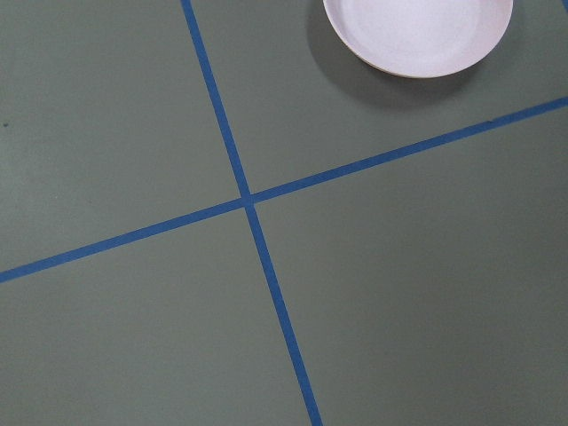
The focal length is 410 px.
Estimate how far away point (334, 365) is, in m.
0.402
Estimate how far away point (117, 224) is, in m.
0.418
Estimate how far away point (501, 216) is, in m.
0.422
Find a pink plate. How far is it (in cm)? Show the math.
Location: (419, 39)
Edge pixels: (342, 39), (500, 39)
Apparent size = 500 - 342 = 158 px
Real size ≈ 16.2 cm
Distance from the camera = focal length * real size / apparent size = 410 * 16.2 / 158 = 42.0 cm
